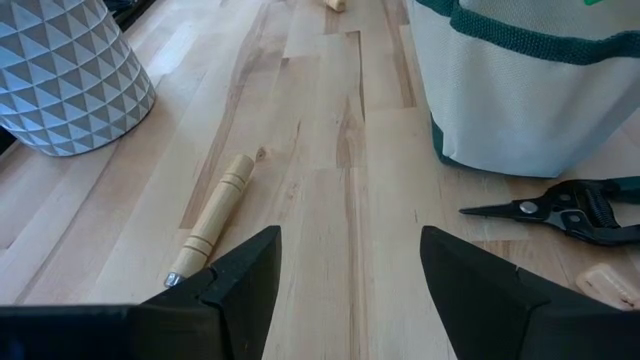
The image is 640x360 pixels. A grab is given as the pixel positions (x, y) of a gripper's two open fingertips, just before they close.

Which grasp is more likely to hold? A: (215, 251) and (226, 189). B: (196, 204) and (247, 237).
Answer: B

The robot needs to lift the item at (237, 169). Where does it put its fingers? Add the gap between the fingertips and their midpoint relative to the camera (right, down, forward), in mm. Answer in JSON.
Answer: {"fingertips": [[186, 207], [261, 227]], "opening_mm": 62, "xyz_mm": [-68, 23, 218]}

